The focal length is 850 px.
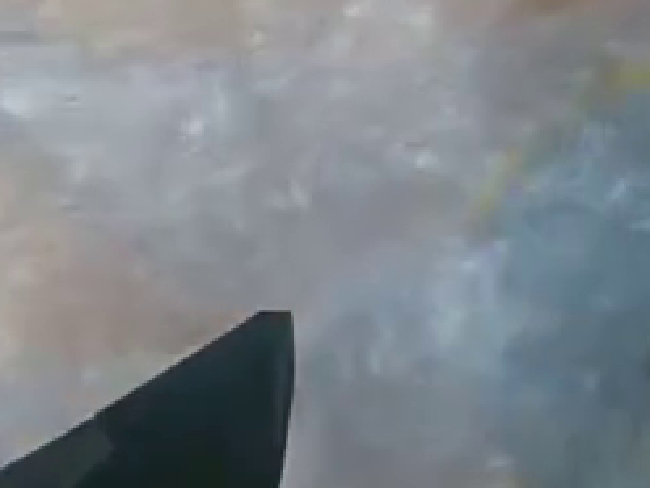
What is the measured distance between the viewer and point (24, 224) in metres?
0.212

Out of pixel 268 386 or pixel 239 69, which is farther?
pixel 239 69

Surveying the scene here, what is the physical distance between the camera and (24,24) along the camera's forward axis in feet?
0.750

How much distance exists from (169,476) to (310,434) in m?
0.140

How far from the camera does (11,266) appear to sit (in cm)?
20.9

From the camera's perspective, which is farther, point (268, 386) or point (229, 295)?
point (229, 295)

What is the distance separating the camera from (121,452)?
6.9cm

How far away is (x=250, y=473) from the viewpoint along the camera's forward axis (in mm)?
87

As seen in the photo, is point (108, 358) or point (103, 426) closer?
point (103, 426)

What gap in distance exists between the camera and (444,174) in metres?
0.230

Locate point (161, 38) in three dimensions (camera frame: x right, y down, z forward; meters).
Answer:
(-0.044, -0.056, 0.233)

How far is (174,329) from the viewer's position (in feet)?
0.684

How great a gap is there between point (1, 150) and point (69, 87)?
2.4 centimetres

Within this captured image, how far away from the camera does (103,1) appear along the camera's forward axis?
0.767 feet

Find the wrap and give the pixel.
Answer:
[515, 190]

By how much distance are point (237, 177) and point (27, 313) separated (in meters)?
0.060

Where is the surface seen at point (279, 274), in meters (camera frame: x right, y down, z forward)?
(-0.011, 0.007, 0.216)

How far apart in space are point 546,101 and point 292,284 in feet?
0.305
